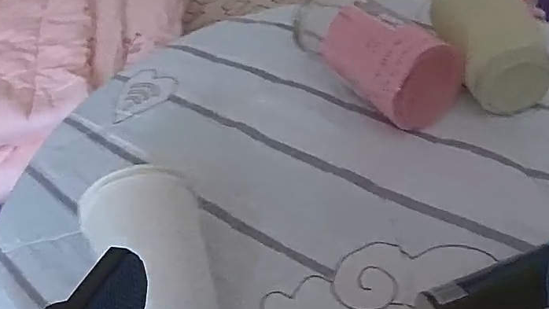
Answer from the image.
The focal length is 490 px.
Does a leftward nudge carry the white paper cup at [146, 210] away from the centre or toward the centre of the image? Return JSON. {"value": "away from the centre"}
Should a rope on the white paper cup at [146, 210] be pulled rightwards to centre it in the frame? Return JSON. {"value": "yes"}
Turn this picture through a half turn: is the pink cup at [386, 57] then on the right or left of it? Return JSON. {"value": "left"}
